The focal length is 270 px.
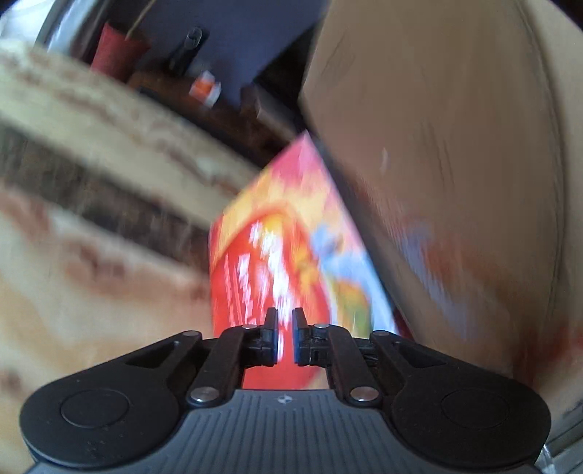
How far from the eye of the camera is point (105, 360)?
0.199m

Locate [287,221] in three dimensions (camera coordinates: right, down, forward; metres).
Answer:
(0.002, -0.032, 0.285)

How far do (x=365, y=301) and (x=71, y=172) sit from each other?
0.382m

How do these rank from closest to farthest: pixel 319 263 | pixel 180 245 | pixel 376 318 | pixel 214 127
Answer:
pixel 376 318 < pixel 319 263 < pixel 180 245 < pixel 214 127

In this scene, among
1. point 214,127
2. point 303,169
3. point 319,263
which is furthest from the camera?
point 214,127

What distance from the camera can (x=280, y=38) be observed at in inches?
42.63

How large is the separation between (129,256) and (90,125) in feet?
0.849

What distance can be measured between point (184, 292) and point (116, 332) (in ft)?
0.357

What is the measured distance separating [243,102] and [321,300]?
1134 millimetres

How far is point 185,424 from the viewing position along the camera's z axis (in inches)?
1.85

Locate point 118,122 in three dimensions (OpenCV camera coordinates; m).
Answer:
(-0.305, -0.236, 0.382)

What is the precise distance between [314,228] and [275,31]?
136.5 centimetres

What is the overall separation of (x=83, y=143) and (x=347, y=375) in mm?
447

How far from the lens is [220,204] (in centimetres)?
48.1

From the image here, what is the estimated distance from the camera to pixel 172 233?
35.7 cm

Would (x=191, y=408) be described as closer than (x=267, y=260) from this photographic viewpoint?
Yes

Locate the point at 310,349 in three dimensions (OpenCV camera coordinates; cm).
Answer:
(1.0, 3.9, 10.3)

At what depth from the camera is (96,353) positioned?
0.196 m

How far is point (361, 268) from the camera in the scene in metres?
0.209

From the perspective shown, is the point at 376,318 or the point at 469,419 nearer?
the point at 469,419

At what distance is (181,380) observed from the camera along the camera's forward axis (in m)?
0.068

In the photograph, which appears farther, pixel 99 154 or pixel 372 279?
pixel 99 154

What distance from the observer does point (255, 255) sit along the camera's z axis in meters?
0.307
